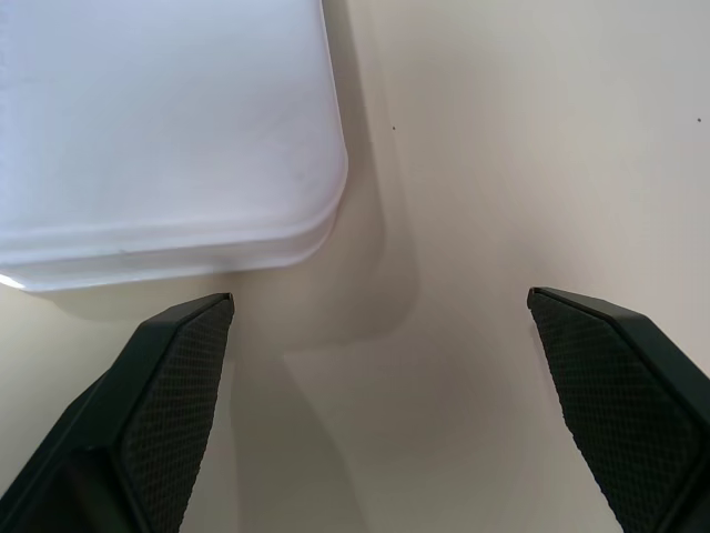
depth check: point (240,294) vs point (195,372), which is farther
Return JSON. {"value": "point (240,294)"}
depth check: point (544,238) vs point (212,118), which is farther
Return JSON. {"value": "point (544,238)"}
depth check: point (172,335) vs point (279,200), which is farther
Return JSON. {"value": "point (279,200)"}
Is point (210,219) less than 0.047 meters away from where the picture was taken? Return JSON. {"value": false}
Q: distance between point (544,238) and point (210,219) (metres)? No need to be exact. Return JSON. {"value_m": 0.09}
